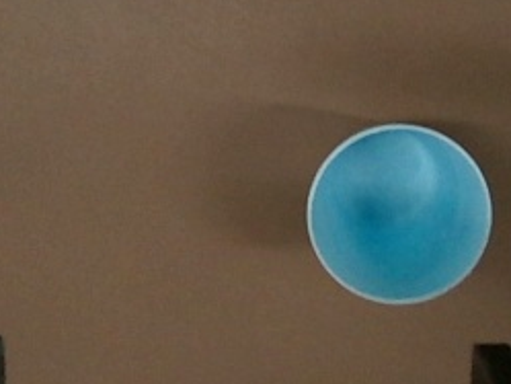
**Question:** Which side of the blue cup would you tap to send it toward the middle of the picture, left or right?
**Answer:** Right

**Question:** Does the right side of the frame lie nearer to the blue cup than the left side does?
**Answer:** Yes

